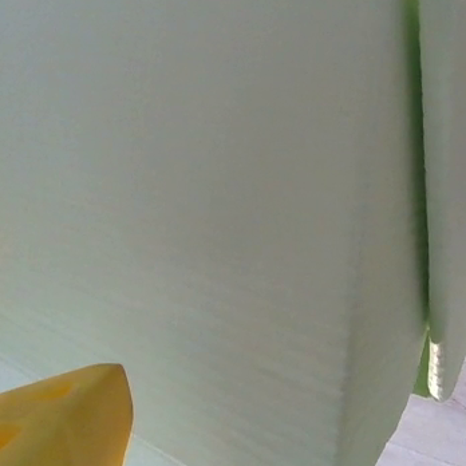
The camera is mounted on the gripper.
Up/down to aim the fingers at the box at column 184, row 166 (camera frame):
up
left or right from the jaws to the box at column 184, row 166:
left
measured depth of the box at column 184, row 166:
99mm
